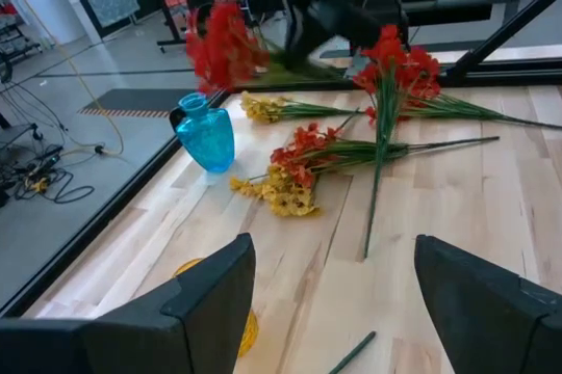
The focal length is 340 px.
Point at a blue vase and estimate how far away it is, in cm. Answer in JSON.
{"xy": [204, 131], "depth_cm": 52.7}
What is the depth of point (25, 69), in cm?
435.7
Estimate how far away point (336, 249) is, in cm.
41.3
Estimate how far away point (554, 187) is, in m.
0.423
